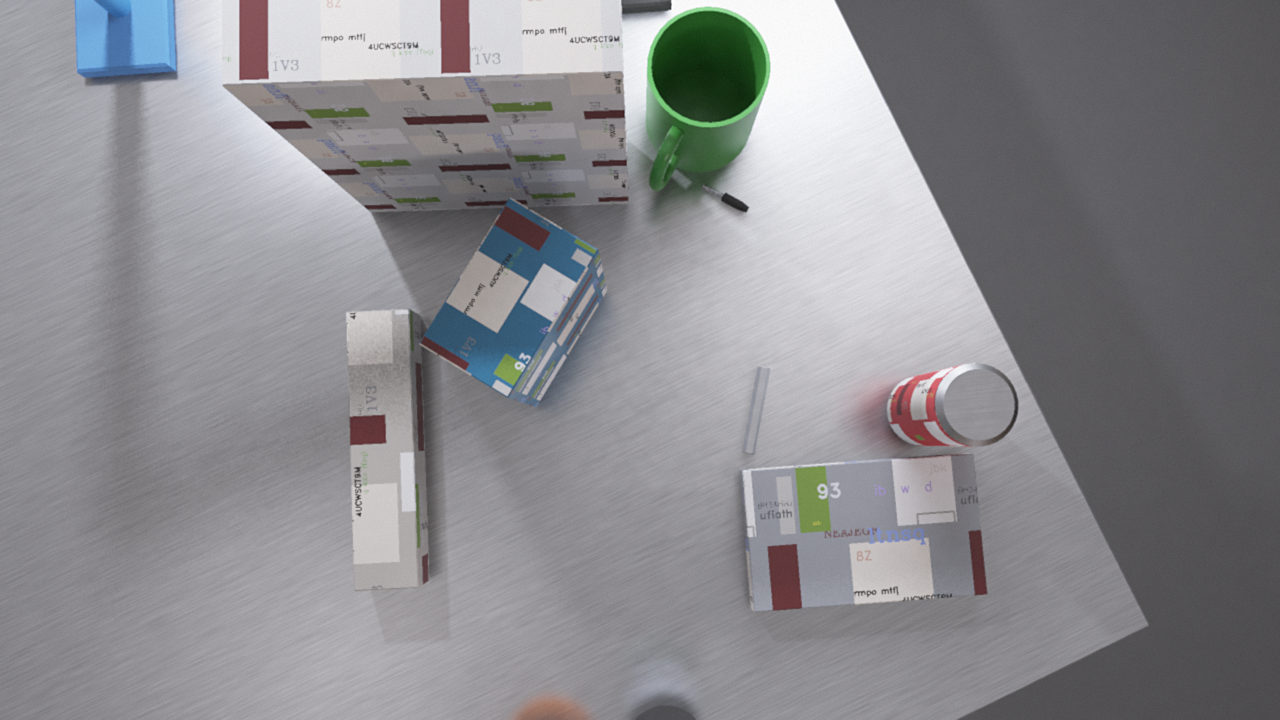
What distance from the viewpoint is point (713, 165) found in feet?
2.543

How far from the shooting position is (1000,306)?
59.05 inches

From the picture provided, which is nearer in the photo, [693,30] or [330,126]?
[330,126]

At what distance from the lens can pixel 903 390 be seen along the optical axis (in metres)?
0.737

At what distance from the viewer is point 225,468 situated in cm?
77.1

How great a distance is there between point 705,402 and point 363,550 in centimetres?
27.3

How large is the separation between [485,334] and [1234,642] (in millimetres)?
1341

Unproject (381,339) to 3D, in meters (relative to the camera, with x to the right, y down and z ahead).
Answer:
(-0.188, -0.015, 0.740)

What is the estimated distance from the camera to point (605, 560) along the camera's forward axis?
0.766 metres

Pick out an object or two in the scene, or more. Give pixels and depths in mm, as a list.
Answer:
- plug [727,199]: 781 mm

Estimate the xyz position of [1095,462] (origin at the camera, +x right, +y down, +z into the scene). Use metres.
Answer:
(0.663, 0.149, 1.482)

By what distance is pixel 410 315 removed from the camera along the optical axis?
745mm

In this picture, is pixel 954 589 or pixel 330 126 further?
pixel 954 589

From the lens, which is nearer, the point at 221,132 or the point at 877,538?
the point at 877,538

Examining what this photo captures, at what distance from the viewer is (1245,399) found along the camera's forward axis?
1.489m

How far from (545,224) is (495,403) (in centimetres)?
20.4

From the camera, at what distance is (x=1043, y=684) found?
1457 mm

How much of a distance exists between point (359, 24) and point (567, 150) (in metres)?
0.165
